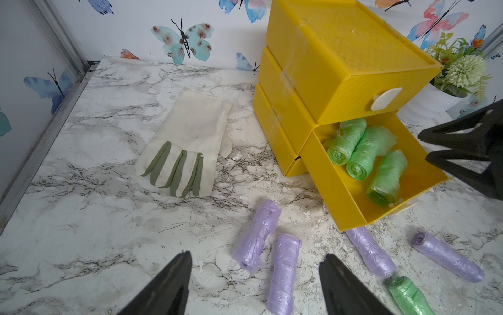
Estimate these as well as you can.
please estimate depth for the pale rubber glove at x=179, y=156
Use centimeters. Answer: ~34.5 centimetres
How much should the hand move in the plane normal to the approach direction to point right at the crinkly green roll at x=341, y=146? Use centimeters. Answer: right: 14.2 centimetres and down: 2.1 centimetres
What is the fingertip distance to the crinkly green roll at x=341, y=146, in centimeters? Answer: ~24.9 centimetres
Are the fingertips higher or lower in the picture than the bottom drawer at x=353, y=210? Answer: lower
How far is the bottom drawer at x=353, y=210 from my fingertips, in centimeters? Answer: ~19.0 centimetres
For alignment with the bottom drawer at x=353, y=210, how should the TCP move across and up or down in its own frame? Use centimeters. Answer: right: 13.1 centimetres and down: 7.1 centimetres
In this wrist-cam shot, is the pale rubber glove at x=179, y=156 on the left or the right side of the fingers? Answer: left
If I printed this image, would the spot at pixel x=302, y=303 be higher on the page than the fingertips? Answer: no
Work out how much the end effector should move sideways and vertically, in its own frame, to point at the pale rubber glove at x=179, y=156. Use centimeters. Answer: left: 14.7 centimetres and down: 6.2 centimetres
